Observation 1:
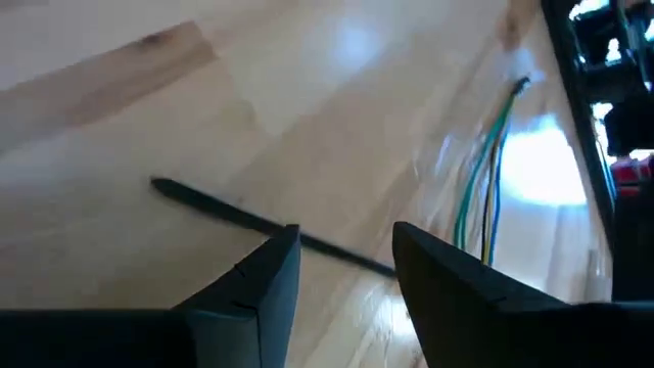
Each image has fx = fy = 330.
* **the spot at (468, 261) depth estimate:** 7.8 centimeters
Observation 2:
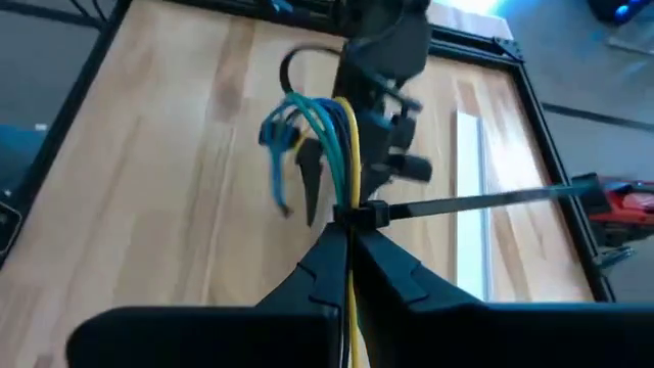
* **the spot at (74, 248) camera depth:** 34.5 centimeters
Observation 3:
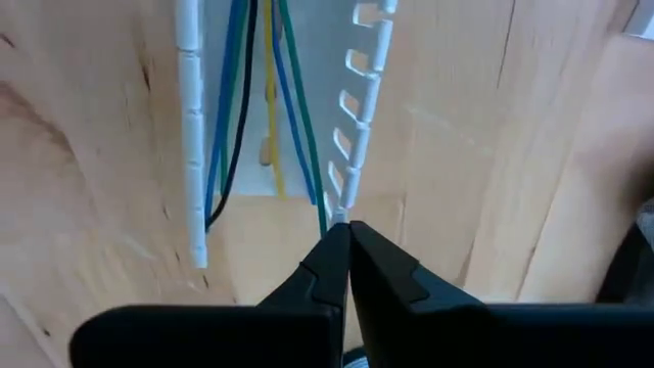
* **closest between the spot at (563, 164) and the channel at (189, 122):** the channel at (189, 122)
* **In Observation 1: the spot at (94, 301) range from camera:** 7.5 centimeters
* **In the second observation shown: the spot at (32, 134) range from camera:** 38.4 centimeters
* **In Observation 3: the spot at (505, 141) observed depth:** 16.9 centimeters
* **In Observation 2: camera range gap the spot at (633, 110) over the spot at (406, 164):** 183.2 centimeters
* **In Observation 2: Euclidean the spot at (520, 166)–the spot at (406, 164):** 32.5 centimeters
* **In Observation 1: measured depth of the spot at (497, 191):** 24.5 centimeters
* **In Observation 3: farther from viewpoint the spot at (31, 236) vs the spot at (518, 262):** the spot at (518, 262)
